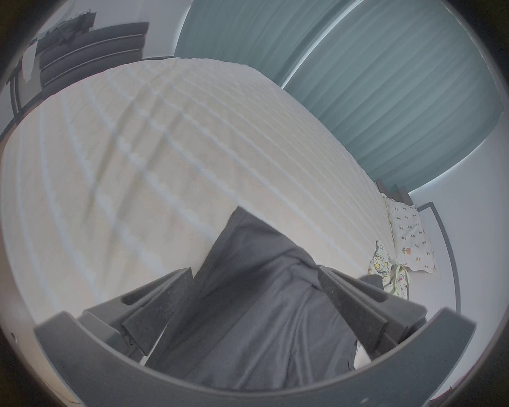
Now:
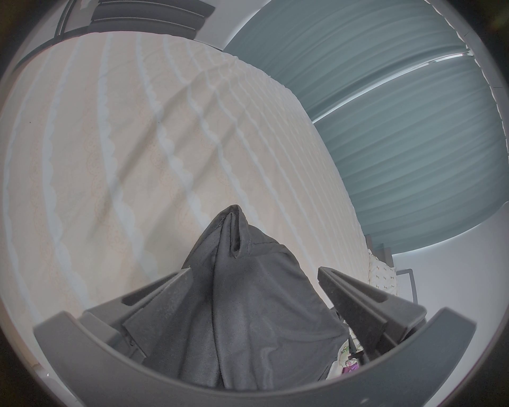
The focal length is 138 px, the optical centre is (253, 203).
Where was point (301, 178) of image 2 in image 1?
[267, 136]
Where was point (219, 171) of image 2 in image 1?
[171, 151]
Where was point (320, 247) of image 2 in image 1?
[308, 194]
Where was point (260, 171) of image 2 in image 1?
[214, 140]
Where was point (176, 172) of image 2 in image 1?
[136, 162]
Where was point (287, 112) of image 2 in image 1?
[244, 84]
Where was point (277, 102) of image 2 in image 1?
[229, 79]
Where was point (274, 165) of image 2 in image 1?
[230, 131]
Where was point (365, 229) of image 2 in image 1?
[373, 174]
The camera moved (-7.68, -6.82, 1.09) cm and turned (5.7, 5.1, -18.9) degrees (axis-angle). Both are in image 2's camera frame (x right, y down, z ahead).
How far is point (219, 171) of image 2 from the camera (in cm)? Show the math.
In image 1: (171, 151)
Lens distortion: too large to triangulate
Estimated depth ≈ 19.5 cm
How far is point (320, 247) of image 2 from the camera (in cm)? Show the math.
In image 1: (308, 194)
Lens distortion: too large to triangulate
Estimated depth ≈ 34.4 cm
